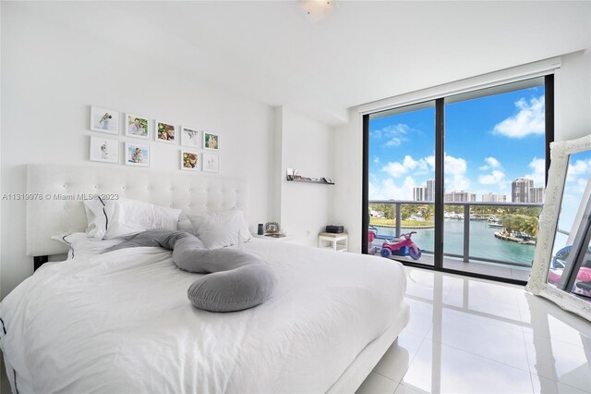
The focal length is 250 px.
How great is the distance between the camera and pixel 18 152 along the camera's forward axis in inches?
70.1

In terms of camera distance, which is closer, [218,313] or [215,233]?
[218,313]

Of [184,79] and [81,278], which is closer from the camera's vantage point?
[81,278]

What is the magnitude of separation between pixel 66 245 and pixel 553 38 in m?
4.67

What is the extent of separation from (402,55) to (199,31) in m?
2.07

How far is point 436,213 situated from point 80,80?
433 cm

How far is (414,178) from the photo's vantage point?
425cm

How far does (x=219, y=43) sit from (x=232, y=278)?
241 centimetres

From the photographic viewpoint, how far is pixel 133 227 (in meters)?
1.99

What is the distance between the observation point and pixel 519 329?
6.73 feet

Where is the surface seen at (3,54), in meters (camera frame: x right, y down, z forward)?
(-2.01, -0.98, 1.73)

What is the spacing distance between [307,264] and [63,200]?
1.91 metres

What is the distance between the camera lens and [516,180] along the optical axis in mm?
3428

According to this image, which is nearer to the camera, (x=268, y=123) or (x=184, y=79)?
(x=184, y=79)

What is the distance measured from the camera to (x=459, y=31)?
2.31 m

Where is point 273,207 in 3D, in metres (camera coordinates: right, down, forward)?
(-0.32, 0.16, 3.72)

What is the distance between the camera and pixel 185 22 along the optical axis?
7.20ft

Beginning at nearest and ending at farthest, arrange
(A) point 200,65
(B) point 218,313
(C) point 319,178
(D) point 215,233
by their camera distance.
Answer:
1. (B) point 218,313
2. (D) point 215,233
3. (A) point 200,65
4. (C) point 319,178

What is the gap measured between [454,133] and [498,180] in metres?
0.90

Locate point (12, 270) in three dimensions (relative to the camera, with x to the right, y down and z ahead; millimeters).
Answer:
(-2008, 521, 1784)

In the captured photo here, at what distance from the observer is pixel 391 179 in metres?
4.58

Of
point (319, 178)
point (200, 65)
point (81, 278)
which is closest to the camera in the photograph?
point (81, 278)

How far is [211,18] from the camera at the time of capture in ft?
7.02
